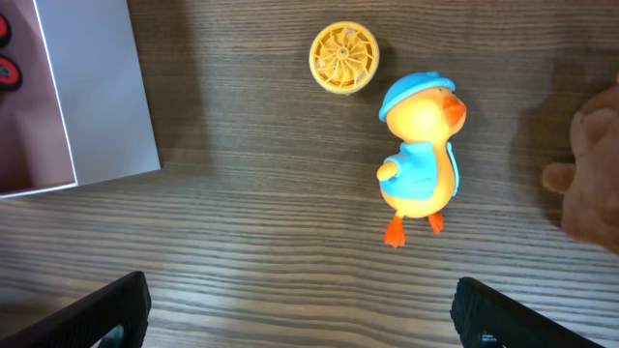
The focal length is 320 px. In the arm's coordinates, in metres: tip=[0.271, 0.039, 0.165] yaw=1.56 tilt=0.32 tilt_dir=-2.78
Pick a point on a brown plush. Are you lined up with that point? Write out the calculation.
Brown plush: at (585, 180)
Spot straight below the gripper: (332, 186)
Error right in the image ~ 0.171 m
Error up in the image ~ 0.015 m
Image right, in the arm's axes = (cos(yaw), sin(yaw)) = (cos(1.56), sin(1.56)) = (0.011, 1.000)
Image up, in the arm's axes = (-sin(yaw), cos(yaw)) = (-1.000, 0.011)
Move = error right * image right + error up * image up = 0.171 * (0.011, 1.000) + 0.015 * (-1.000, 0.011) = (-0.013, 0.171) m
Goal = tip + move = (0.271, 0.039) + (-0.013, 0.171) = (0.258, 0.210) m
Distance to move = sqrt((-0.013)**2 + 0.171**2) = 0.171 m
Lined up (within 0.02 m)? 0.171 >= 0.02, so no
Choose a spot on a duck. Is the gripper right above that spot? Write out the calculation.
Duck: at (422, 112)
Spot straight below the gripper: (332, 186)
Error right in the image ~ 0.060 m
Error up in the image ~ 0.060 m
Image right, in the arm's axes = (cos(yaw), sin(yaw)) = (cos(1.56), sin(1.56)) = (0.011, 1.000)
Image up, in the arm's axes = (-sin(yaw), cos(yaw)) = (-1.000, 0.011)
Move = error right * image right + error up * image up = 0.060 * (0.011, 1.000) + 0.060 * (-1.000, 0.011) = (-0.059, 0.061) m
Goal = tip + move = (0.271, 0.039) + (-0.059, 0.061) = (0.212, 0.100) m
Distance to move = sqrt((-0.059)**2 + 0.061**2) = 0.085 m
Lined up (within 0.02 m)? 0.085 >= 0.02, so no
